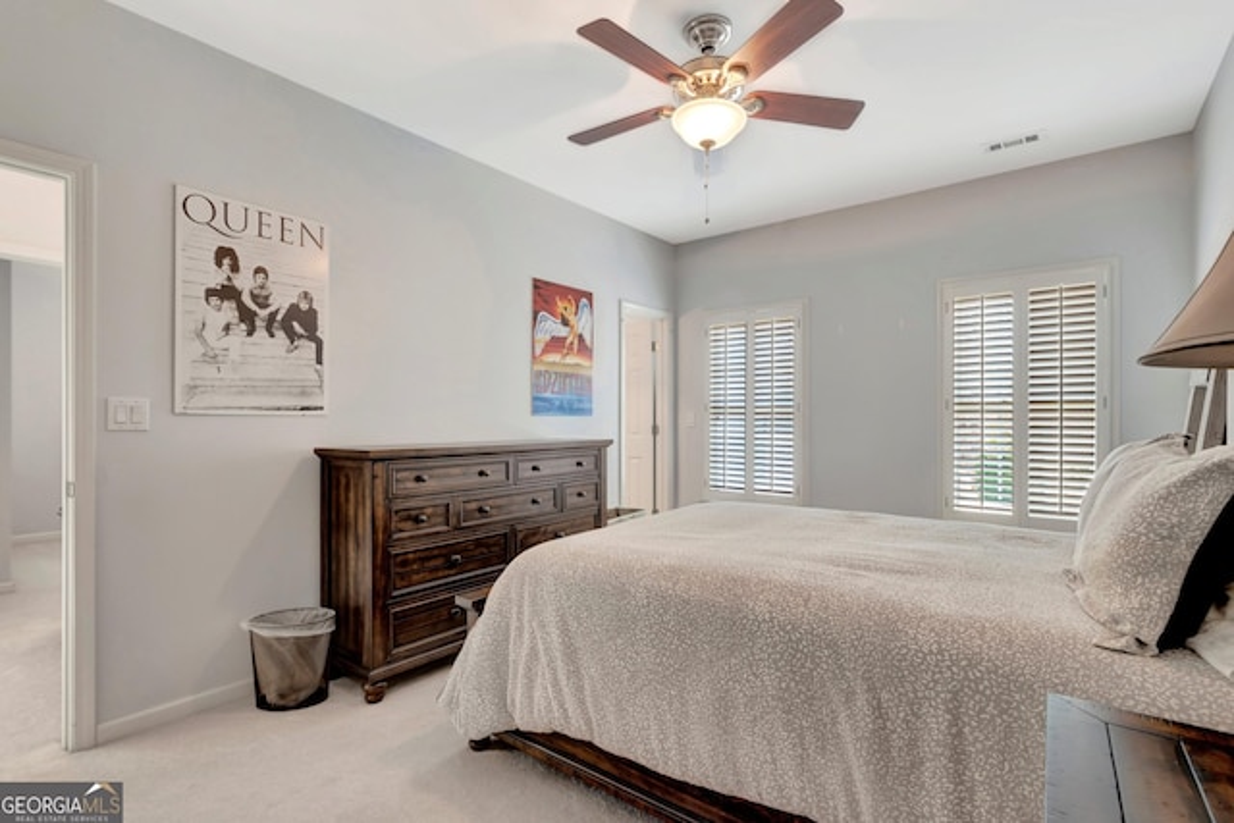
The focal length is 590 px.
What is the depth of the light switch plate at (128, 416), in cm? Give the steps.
Endpoints: (106, 414), (150, 414)
True size: about 16.8 cm
Size in pixels = 150 - 106 = 44 px
Distance = focal length * true size / size in pixels = 590 * 16.8 / 44 = 225.3 cm
